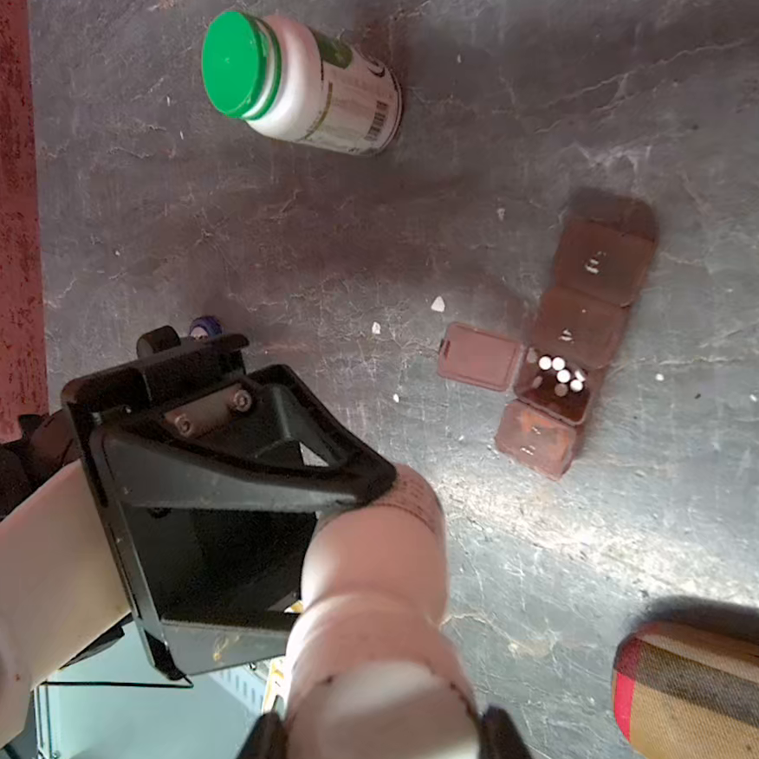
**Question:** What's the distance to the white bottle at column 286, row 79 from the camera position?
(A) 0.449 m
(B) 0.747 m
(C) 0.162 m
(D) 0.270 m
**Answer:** D

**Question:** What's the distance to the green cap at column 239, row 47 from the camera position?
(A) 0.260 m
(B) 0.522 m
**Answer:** A

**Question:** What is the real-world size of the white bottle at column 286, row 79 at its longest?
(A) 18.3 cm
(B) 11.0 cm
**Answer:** B

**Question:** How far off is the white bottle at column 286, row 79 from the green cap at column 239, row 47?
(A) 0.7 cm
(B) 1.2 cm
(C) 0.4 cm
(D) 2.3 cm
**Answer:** D

